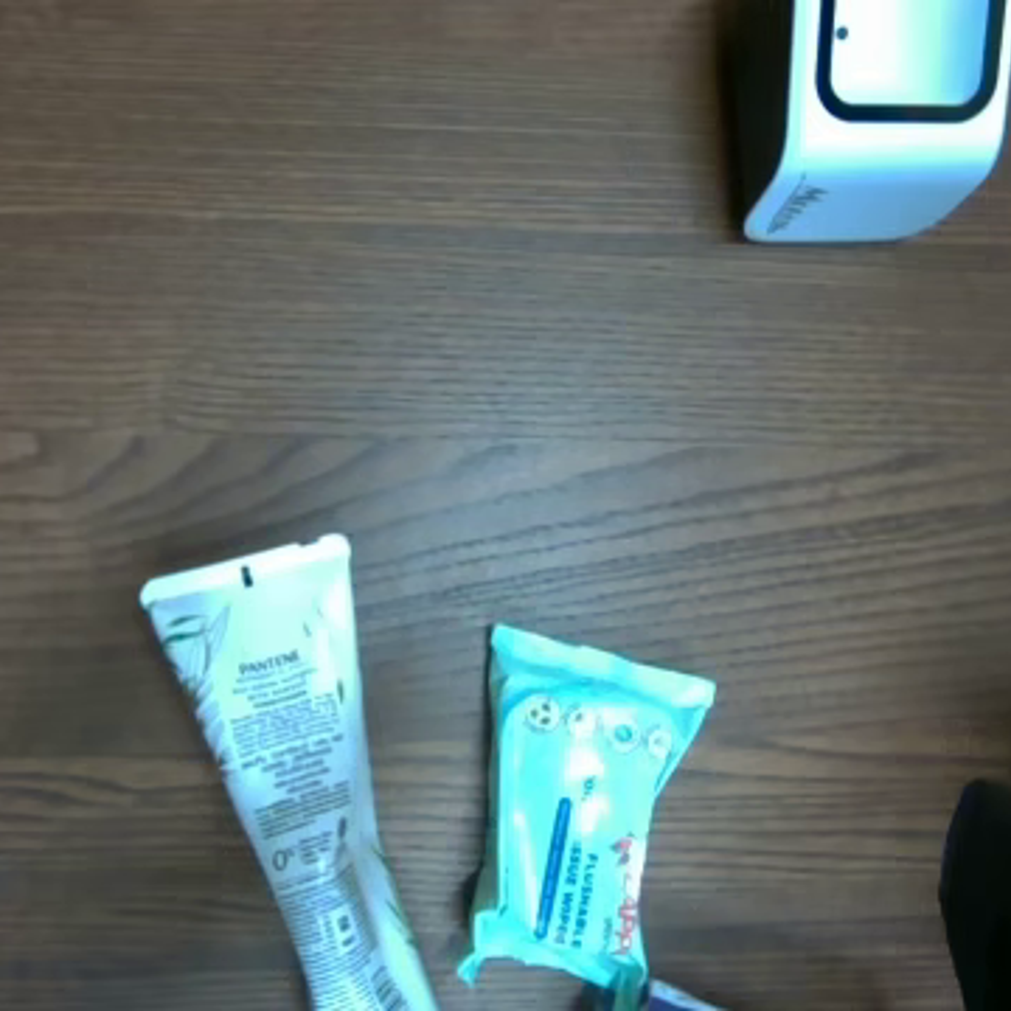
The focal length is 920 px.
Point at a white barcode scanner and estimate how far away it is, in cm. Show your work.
Position in the image: (869, 99)
Edge pixels: (734, 120), (1003, 120)
Apparent span = 1003 - 734 = 269 px
Physical span ≈ 10.1 cm
Distance = focal length · physical span / apparent span = 920 · 10.1 / 269 = 34.5 cm
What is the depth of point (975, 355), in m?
0.40
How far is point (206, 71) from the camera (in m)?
0.38
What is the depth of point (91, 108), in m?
0.37
